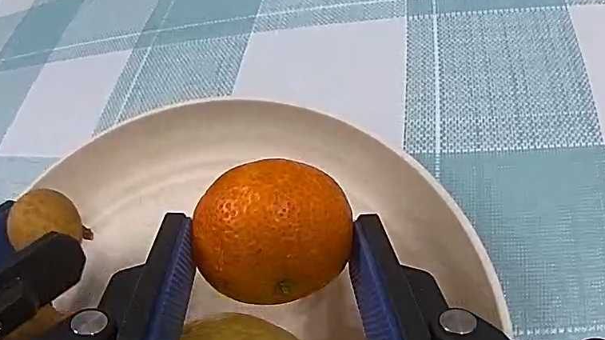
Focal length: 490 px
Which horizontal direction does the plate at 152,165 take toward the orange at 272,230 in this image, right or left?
Right.
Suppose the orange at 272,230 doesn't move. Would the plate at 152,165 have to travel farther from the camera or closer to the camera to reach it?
Closer.
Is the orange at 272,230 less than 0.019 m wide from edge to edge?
No.
